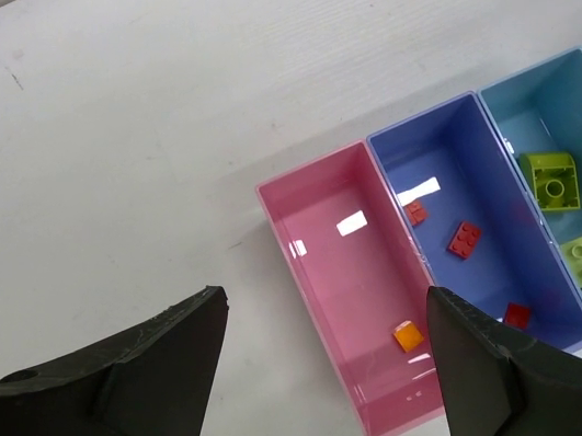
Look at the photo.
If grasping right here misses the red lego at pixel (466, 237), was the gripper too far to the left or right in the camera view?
Left
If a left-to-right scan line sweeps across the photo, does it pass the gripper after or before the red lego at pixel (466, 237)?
Before
